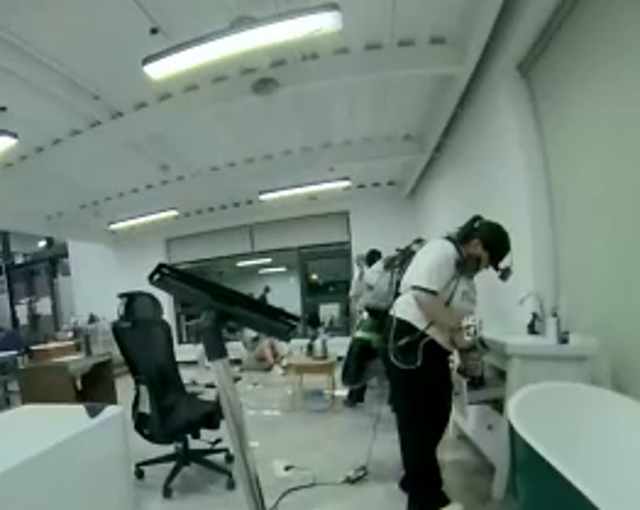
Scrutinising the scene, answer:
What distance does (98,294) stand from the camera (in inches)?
174.24

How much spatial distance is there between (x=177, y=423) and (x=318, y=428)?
1493 mm

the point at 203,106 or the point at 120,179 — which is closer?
the point at 203,106

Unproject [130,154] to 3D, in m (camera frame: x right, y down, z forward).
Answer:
(-2.000, -1.254, 3.983)

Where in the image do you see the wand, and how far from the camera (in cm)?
(252, 486), 54.2 cm

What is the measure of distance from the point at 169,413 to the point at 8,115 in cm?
284.8

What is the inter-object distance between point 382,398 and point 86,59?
3881mm

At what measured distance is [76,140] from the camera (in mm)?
3202

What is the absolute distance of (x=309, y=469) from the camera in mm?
2002

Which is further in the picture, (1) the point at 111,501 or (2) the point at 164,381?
(2) the point at 164,381

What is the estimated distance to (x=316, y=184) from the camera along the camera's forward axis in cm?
526.3

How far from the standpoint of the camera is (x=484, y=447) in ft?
6.609

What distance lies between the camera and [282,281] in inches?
205.06

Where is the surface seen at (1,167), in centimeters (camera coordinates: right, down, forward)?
(-318.2, -124.9, 314.9)

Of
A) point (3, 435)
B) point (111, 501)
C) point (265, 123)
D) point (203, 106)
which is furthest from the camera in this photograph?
point (265, 123)

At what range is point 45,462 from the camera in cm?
88.4

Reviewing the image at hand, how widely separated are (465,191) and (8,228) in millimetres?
5235

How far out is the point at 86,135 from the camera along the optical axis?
319.5cm
